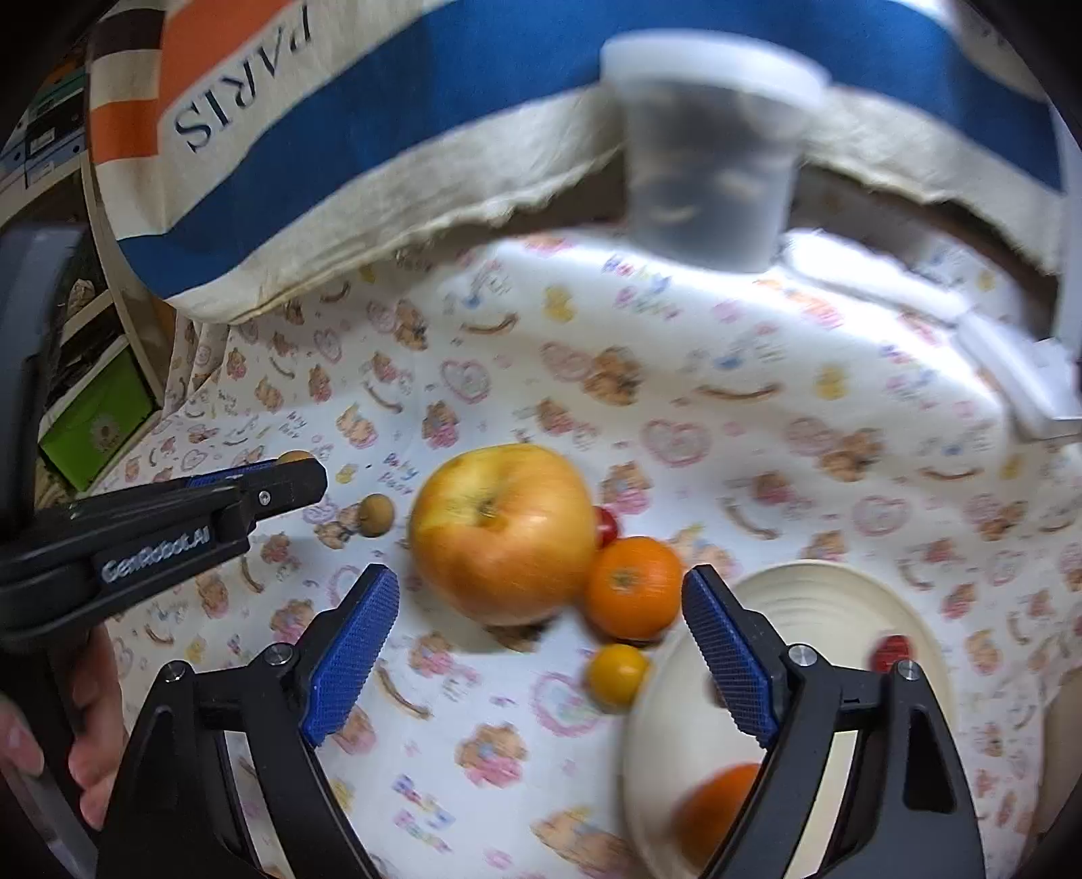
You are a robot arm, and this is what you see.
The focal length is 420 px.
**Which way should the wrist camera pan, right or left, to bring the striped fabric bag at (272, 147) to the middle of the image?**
Left

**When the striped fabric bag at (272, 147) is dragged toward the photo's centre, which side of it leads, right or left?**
Right

